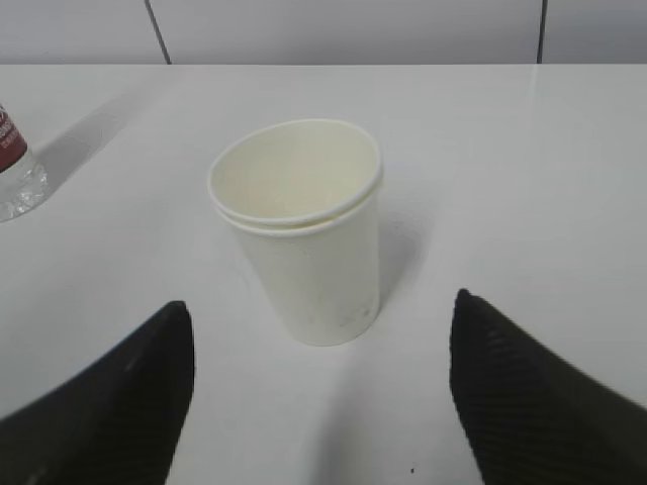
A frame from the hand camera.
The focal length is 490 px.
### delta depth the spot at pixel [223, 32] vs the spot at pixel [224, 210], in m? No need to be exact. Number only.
0.35

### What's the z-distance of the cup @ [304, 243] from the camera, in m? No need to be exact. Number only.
0.19

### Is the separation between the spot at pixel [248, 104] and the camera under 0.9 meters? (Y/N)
Y.

